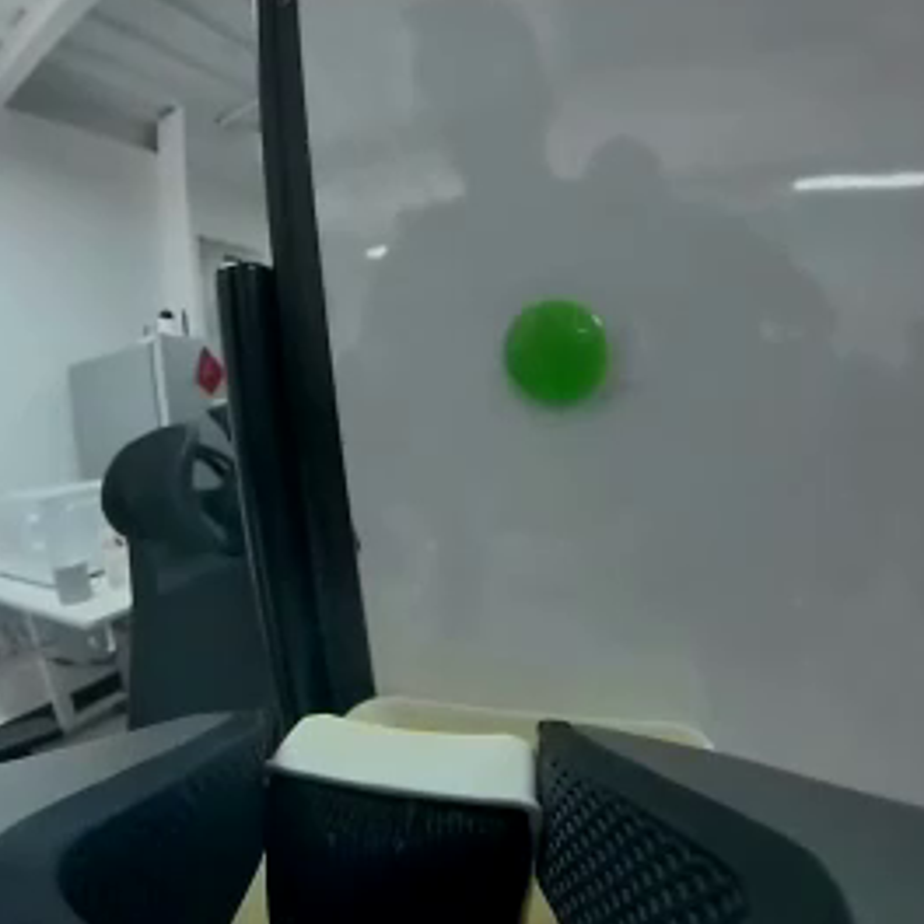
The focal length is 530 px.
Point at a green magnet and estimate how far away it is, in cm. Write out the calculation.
Location: (558, 355)
Endpoints: (502, 353), (610, 353)
Apparent span = 610 - 502 = 108 px
Real span ≈ 3.4 cm
Distance = focal length × real span / apparent span = 530 × 3.4 / 108 = 16.7 cm
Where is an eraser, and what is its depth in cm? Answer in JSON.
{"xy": [404, 908], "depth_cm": 7.8}
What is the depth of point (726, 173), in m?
0.14
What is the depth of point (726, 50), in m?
0.13
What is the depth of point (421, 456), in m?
0.19
